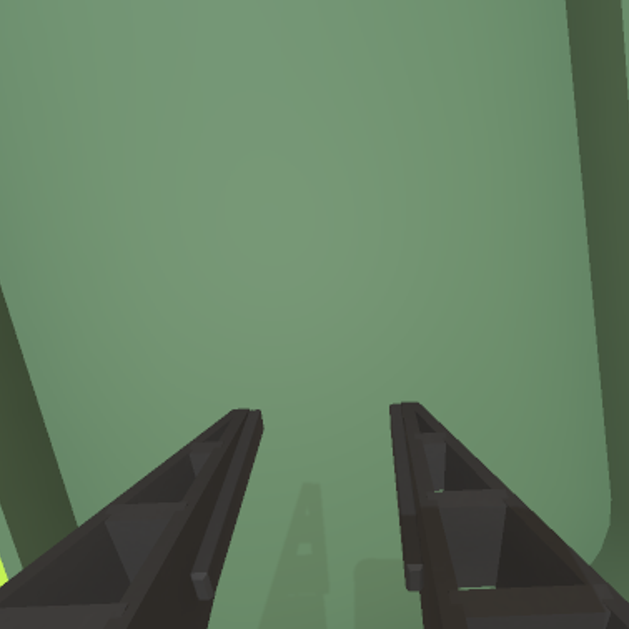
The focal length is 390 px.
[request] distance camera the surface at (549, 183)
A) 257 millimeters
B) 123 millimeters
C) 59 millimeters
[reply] B)
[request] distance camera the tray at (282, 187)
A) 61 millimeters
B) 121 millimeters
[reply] B)
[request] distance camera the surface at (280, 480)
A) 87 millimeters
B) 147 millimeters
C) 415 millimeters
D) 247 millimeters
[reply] B)
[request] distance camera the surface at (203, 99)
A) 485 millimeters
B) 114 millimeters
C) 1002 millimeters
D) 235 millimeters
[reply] B)
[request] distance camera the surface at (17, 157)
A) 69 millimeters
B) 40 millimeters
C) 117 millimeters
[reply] C)
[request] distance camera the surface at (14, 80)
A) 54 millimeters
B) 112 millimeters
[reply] B)
